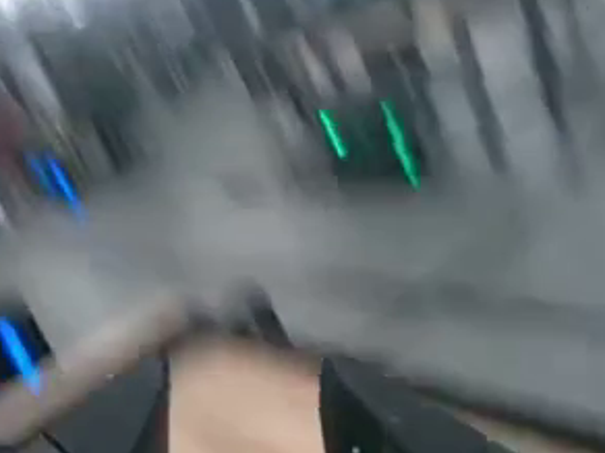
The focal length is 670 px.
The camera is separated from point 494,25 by 294.1 cm.
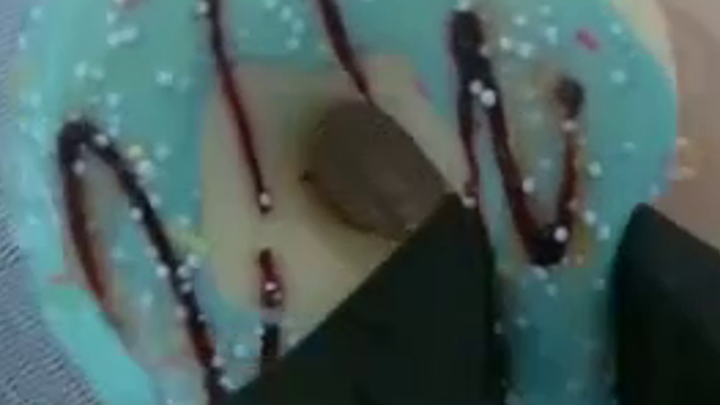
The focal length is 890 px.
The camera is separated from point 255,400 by 6.4 cm.
